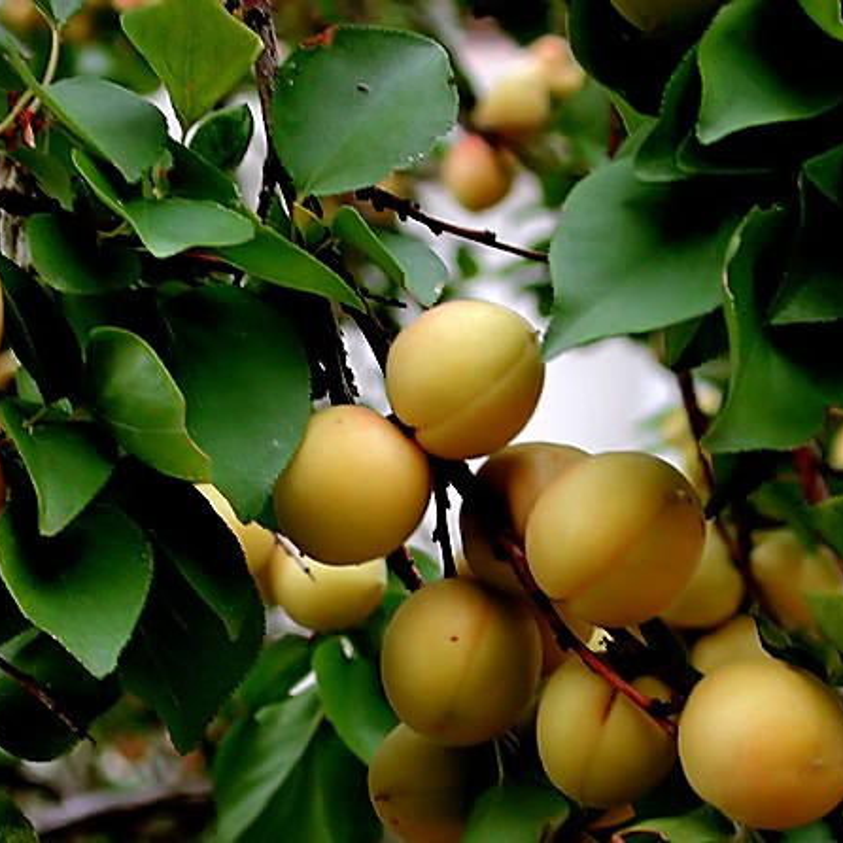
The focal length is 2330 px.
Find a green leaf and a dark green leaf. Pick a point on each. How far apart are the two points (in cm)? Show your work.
Green leaf: pixel (758, 361), depth ≈ 56.2 cm
Dark green leaf: pixel (235, 378), depth ≈ 60.0 cm
Gap across the image ≈ 12.7 cm
Depth gap = 60.0 - 56.2 = 3.8 cm
Total distance = √(gap across the image² + depth gap²) = √(12.7² + 3.8²) = 13.3 cm
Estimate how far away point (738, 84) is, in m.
0.568
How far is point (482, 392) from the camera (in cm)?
59.7
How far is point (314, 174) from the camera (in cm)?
63.7
